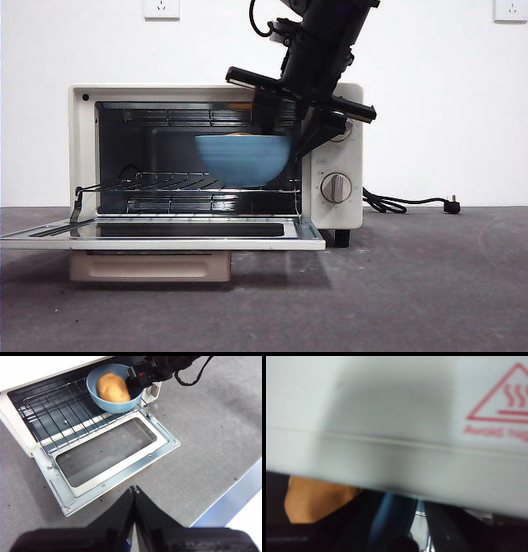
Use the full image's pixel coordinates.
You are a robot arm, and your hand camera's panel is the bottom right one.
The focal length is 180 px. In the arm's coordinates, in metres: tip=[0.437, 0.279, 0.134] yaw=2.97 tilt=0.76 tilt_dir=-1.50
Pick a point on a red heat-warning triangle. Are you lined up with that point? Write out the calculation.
Red heat-warning triangle: at (507, 397)
Where the gripper would land if lowered straight down: (400, 488)
Gap right in the image: about 0.056 m
Gap up in the image: about 0.023 m
Image right, in the arm's axes = (cos(yaw), sin(yaw)) = (cos(2.97), sin(2.97)) = (-0.985, 0.171)
Image up, in the arm's axes = (-sin(yaw), cos(yaw)) = (-0.171, -0.985)
Move = gap right * image right + gap up * image up = 0.056 * (-0.985, 0.171) + 0.023 * (-0.171, -0.985) = (-0.059, -0.013) m
New position = tip + move = (0.437, 0.279) + (-0.059, -0.013) = (0.378, 0.266) m
Distance to move = sqrt((-0.059)^2 + (-0.013)^2) = 0.060 m
Lined up (within 0.02 m)? 0.060 >= 0.02, so no
